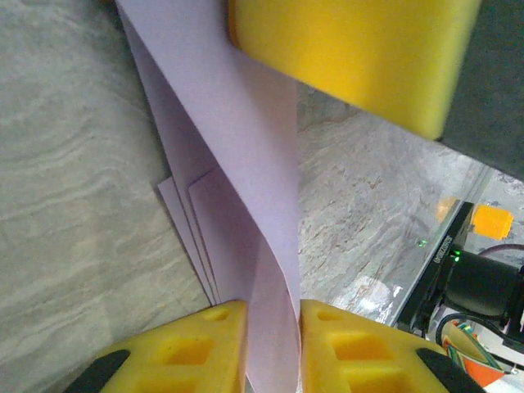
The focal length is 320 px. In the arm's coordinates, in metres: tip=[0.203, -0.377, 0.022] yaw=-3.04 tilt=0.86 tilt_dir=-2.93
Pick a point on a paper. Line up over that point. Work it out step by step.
Paper: at (224, 110)
Going straight down, the gripper lands at: (257, 309)
Error right in the image ≈ -0.009 m
Error up in the image ≈ 0.058 m
Image right, in the arm's axes = (cos(yaw), sin(yaw)) = (cos(-3.04), sin(-3.04)) = (-0.995, -0.101)
Image up, in the arm's axes = (-sin(yaw), cos(yaw)) = (0.101, -0.995)
Move = error right * image right + error up * image up = -0.009 * (-0.995, -0.101) + 0.058 * (0.101, -0.995) = (0.015, -0.057) m
Target = tip + move = (0.203, -0.377) + (0.015, -0.057) = (0.218, -0.434) m
Distance to move = sqrt(0.015^2 + (-0.057)^2) = 0.059 m
Lined up already (within 0.02 m)? 0.059 >= 0.02, so no
